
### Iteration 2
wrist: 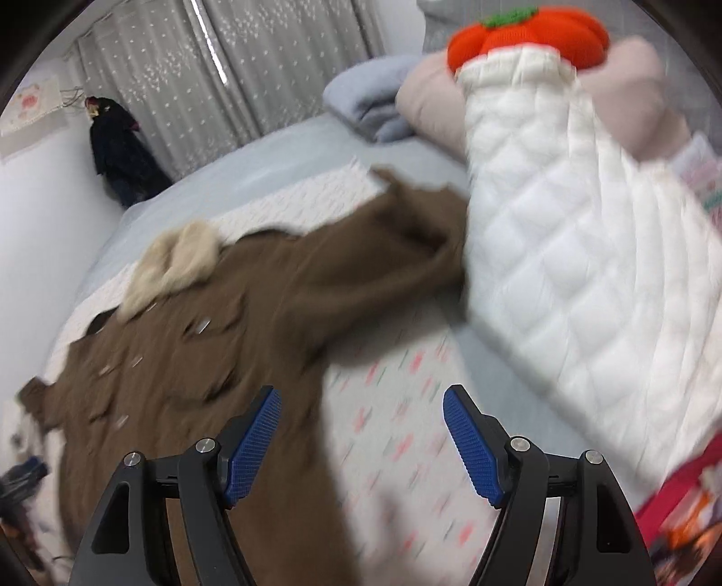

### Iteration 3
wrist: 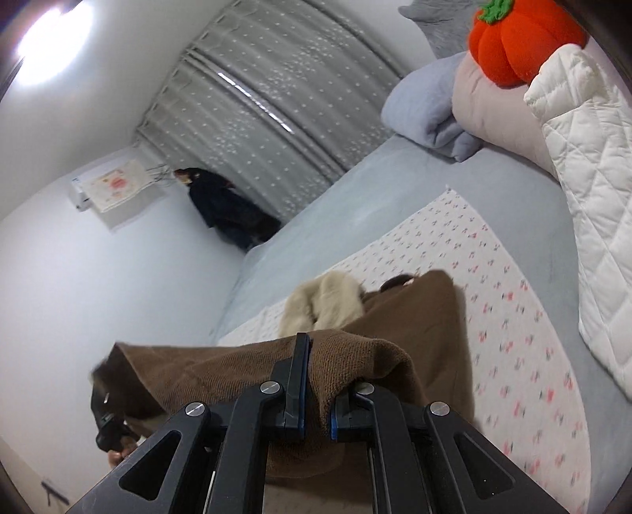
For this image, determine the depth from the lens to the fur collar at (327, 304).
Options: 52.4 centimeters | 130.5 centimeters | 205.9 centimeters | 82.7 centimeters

52.4 centimeters

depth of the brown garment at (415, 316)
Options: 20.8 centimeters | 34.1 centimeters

34.1 centimeters

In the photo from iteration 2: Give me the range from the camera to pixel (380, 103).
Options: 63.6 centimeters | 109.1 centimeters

63.6 centimeters

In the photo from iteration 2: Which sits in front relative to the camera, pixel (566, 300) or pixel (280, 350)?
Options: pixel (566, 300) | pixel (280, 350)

pixel (566, 300)

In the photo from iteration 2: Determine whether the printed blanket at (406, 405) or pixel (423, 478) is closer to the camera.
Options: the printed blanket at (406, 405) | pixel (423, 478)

pixel (423, 478)

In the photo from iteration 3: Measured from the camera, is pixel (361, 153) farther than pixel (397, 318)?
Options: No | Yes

Yes

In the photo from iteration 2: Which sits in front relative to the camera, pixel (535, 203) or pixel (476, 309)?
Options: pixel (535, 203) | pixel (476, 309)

pixel (535, 203)

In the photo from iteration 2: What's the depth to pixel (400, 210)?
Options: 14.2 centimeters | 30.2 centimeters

30.2 centimeters

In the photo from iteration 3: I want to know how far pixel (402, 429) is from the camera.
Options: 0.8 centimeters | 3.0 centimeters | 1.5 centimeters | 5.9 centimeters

5.9 centimeters

